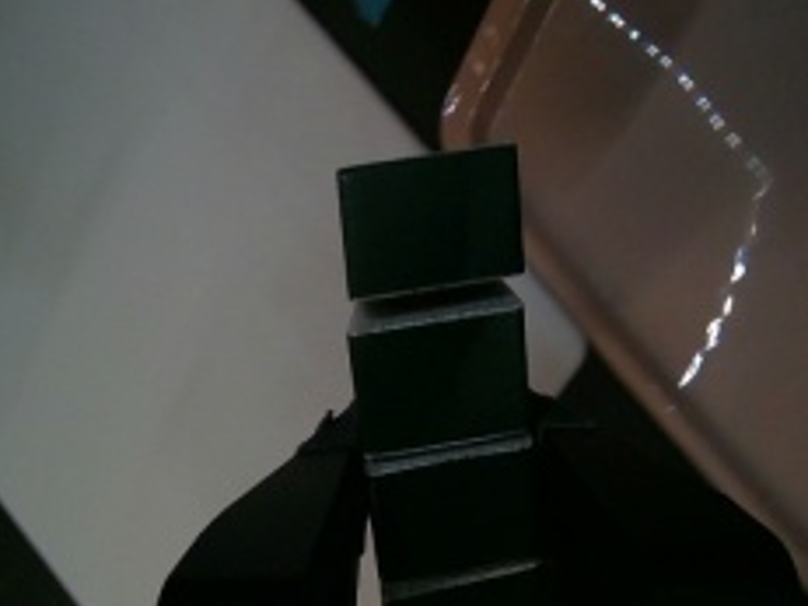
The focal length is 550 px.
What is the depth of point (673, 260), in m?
0.222
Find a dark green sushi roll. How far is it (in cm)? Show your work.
Location: (442, 260)
Endpoints: (343, 235), (520, 211)
Span in the image = sqrt((520 - 343)**2 + (235 - 211)**2) = 179 px
True span ~ 3.4 cm
Distance = focal length * true span / span in the image = 550 * 3.4 / 179 = 10.4 cm
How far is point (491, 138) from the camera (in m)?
0.238
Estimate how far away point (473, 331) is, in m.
0.104
